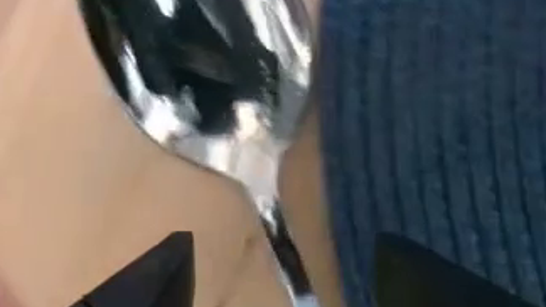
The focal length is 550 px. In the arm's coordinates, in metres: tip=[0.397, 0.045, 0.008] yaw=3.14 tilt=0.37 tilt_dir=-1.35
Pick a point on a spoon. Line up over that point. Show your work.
Spoon: pixel (199, 54)
Where the gripper would land: (267, 247)
Gap right in the image ≈ -0.013 m
Gap up in the image ≈ 0.041 m
Image right, in the arm's axes = (cos(yaw), sin(yaw)) = (cos(3.14), sin(3.14)) = (-1.000, 0.002)
Image up, in the arm's axes = (-sin(yaw), cos(yaw)) = (-0.002, -1.000)
Move = gap right × image right + gap up × image up = -0.013 × (-1.000, 0.002) + 0.041 × (-0.002, -1.000) = (0.013, -0.041) m
Goal = tip + move = (0.397, 0.045) + (0.013, -0.041) = (0.410, 0.004) m
Distance to move = √(0.013² + (-0.041)²) = 0.043 m
Lined up before moving (within 0.02 m)? 0.043 ≥ 0.02, so no
